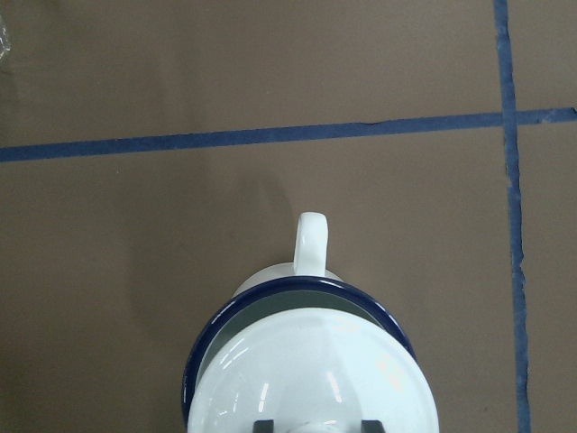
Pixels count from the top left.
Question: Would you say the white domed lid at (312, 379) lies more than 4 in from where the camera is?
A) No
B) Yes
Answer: B) Yes

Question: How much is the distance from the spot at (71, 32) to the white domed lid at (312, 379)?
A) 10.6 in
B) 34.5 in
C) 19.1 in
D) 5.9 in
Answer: A) 10.6 in

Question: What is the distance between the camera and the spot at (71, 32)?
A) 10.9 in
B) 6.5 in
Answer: A) 10.9 in

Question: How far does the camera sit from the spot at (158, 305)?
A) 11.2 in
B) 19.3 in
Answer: A) 11.2 in

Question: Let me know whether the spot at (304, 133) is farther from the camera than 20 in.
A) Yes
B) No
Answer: B) No

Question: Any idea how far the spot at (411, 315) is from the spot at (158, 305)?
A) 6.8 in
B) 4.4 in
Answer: A) 6.8 in

